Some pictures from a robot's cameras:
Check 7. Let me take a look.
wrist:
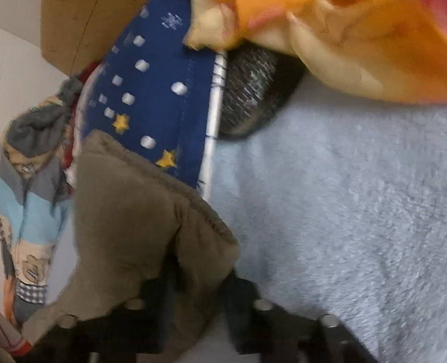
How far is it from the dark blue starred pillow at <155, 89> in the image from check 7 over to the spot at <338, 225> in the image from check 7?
12.7 centimetres

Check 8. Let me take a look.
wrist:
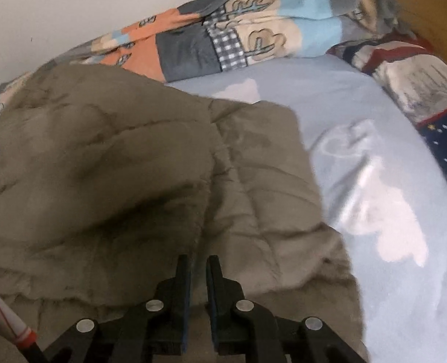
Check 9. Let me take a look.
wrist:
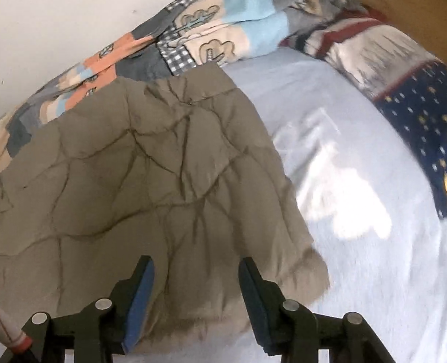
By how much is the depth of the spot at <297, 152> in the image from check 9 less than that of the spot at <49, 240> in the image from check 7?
14.5 centimetres

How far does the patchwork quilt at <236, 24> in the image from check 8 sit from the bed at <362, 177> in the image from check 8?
39.3 centimetres

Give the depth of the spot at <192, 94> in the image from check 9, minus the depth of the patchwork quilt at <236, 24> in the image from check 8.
-15.3 centimetres

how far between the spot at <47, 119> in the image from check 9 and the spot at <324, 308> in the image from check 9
66.9 centimetres

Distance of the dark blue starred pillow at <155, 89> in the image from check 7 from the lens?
12.8 centimetres

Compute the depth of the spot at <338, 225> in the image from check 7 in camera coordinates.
9.3 centimetres

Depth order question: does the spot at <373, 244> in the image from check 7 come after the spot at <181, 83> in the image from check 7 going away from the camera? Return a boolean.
false

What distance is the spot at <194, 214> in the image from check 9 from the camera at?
17.2 centimetres

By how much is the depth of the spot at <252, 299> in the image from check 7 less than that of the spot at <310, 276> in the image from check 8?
6.4 centimetres

